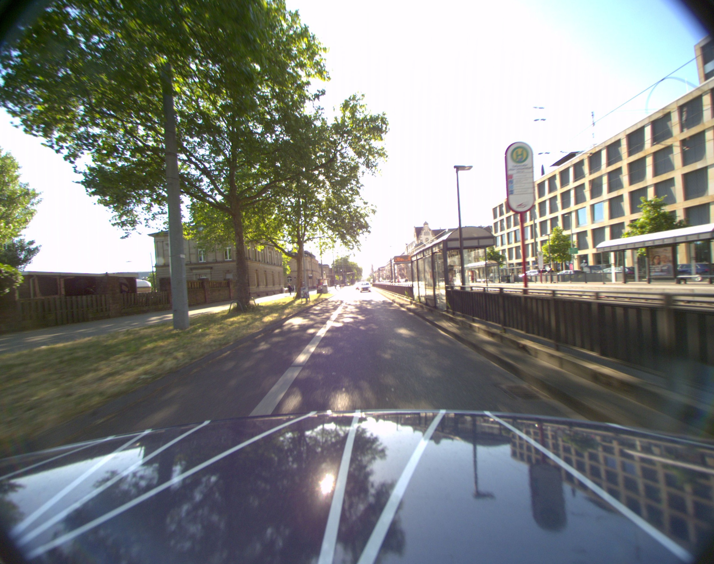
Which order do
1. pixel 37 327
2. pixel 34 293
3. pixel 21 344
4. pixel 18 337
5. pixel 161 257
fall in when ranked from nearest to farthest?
1. pixel 21 344
2. pixel 18 337
3. pixel 37 327
4. pixel 34 293
5. pixel 161 257

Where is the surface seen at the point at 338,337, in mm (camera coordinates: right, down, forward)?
(-623, 1604, 7701)

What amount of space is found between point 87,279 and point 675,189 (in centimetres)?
5441

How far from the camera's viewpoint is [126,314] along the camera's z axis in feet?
52.7

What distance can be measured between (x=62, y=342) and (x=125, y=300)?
8.57 metres

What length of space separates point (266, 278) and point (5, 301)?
30516mm

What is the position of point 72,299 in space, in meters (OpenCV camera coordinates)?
(-15.01, 0.78, 13.15)

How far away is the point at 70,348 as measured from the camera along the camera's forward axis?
7.62 m

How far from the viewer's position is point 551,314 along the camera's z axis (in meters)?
3.90

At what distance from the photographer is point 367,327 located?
9.02m

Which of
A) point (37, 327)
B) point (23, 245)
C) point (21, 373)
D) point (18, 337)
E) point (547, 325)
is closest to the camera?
point (547, 325)

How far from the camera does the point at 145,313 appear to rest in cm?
1756

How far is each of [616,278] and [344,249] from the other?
27.1m

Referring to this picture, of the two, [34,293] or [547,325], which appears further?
[34,293]

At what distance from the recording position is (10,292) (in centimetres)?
1087

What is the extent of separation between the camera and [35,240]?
847 inches

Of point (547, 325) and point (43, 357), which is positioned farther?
point (43, 357)

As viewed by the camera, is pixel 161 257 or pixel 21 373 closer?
pixel 21 373

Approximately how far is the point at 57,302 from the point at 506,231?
71.3m

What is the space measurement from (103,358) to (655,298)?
67.7 ft

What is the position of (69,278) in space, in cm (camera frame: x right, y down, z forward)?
(-1642, -35, 1426)

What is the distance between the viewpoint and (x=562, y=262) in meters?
37.0

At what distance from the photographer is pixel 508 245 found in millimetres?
59880
